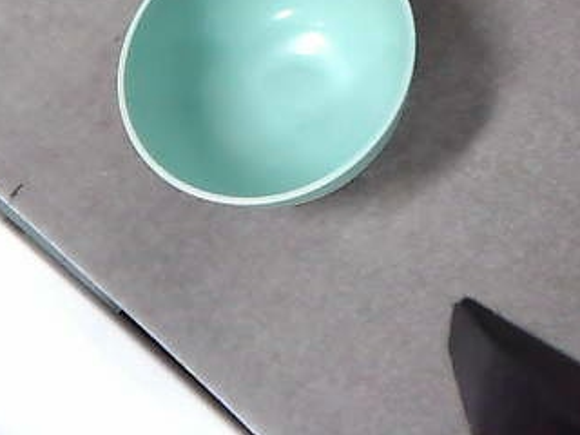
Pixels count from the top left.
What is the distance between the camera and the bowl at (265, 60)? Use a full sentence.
The distance from the camera to the bowl at (265, 60) is 36.6 cm.
